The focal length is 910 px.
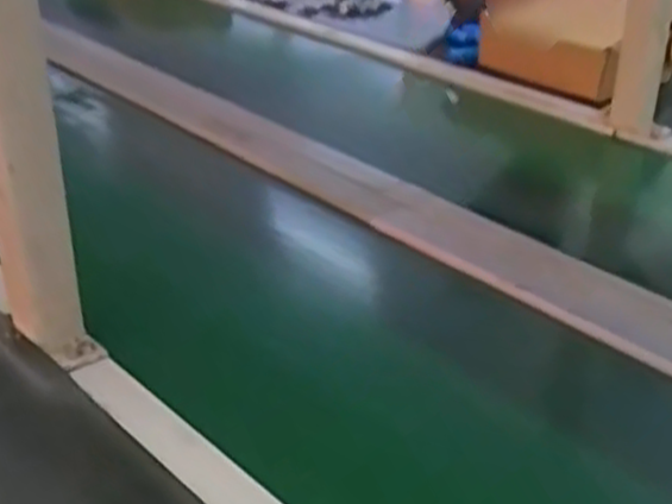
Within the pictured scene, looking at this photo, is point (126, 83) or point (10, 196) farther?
point (126, 83)

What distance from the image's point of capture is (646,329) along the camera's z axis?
0.749m

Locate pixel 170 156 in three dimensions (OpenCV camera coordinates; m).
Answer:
(-0.212, -0.121, 1.187)

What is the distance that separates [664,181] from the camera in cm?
116.4

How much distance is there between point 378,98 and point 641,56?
656 millimetres

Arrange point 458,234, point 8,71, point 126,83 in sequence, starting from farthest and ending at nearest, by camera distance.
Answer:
point 126,83 → point 458,234 → point 8,71

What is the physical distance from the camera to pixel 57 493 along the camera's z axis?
1.719 feet

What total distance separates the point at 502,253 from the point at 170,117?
546mm

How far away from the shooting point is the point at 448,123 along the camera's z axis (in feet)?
5.086

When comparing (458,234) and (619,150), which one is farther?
(619,150)

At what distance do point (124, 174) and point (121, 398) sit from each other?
676 millimetres

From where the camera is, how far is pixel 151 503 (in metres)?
0.514

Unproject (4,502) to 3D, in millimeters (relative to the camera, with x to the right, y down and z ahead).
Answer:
(-194, 147, 521)

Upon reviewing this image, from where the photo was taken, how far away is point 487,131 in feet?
5.029

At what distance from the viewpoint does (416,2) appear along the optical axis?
5.215ft

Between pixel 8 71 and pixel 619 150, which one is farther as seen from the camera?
pixel 619 150

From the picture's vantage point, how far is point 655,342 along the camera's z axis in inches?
29.25

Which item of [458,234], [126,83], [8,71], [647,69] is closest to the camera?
[8,71]

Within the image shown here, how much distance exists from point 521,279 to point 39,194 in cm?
42.5

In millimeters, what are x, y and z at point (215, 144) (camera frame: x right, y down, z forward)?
(-150, -132, 1154)

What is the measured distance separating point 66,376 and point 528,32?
1.319 m

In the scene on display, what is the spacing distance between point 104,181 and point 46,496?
71.6 cm

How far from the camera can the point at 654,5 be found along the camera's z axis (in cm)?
105.6
